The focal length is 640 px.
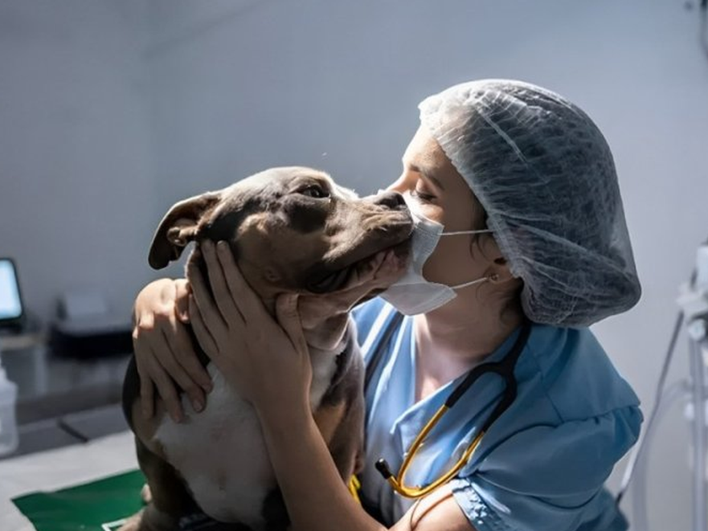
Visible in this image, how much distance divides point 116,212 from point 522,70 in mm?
1363

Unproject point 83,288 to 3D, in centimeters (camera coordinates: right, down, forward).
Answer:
(-96, 8, 221)

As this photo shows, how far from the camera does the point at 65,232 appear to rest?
88.1 inches

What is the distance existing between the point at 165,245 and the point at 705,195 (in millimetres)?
1019

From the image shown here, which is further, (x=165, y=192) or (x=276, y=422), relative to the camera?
(x=165, y=192)

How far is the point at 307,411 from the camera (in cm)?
73

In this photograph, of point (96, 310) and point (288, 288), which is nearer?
point (288, 288)

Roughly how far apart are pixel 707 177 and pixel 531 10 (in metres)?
0.46

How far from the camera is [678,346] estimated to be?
1294 mm

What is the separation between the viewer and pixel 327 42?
127 centimetres

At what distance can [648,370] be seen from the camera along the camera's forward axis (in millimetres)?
1308

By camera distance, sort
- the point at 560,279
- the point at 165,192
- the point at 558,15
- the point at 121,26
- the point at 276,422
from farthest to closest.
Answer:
the point at 121,26, the point at 165,192, the point at 558,15, the point at 560,279, the point at 276,422

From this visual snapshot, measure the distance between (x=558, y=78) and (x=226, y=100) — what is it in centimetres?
66

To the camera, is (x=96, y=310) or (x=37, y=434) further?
(x=96, y=310)

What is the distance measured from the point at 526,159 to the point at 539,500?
0.42m

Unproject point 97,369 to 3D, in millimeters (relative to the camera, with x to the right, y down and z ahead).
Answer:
(-891, 360, 2164)

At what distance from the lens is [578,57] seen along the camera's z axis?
3.92 feet

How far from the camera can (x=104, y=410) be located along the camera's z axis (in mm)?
1416

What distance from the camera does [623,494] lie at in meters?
1.30

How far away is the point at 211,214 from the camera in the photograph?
75 centimetres

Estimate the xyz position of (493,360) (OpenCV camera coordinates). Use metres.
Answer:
(0.19, 0.13, 0.90)

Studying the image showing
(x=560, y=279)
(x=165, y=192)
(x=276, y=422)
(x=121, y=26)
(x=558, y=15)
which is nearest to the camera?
(x=276, y=422)

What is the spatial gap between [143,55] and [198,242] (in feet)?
3.82
